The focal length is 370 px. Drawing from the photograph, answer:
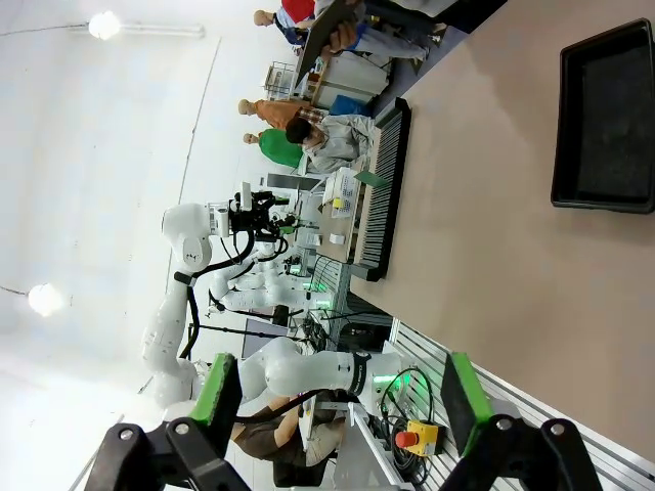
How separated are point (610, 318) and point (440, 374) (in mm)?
613

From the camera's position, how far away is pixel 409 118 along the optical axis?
2.943ft

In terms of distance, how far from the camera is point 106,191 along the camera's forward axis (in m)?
4.79

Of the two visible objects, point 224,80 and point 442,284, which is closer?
point 442,284

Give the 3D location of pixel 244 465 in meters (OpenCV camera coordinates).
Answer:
(-0.860, 2.105, 3.204)

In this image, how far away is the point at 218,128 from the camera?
5.30 metres

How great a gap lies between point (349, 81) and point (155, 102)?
3.03 m

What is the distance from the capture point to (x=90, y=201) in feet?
15.44

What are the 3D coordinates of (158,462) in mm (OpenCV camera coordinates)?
(-55, 66, 95)

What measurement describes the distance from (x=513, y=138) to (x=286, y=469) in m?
2.81

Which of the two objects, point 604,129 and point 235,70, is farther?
point 235,70

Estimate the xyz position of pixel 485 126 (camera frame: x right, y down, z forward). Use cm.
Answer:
(25.5, -21.2, 54.3)

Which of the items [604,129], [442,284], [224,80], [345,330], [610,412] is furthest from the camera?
[224,80]

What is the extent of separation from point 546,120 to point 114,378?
17.883 ft

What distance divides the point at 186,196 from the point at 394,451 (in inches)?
198.90

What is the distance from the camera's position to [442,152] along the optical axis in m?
0.70

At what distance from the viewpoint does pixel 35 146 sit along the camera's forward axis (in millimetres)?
4255

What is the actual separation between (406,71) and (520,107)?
4.12 meters

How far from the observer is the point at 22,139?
4124mm

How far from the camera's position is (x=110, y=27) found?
2.87 meters

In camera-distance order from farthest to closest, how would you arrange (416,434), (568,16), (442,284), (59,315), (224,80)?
(224,80), (59,315), (416,434), (442,284), (568,16)

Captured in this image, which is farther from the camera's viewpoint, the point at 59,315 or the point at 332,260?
the point at 59,315

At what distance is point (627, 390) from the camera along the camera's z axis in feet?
0.75
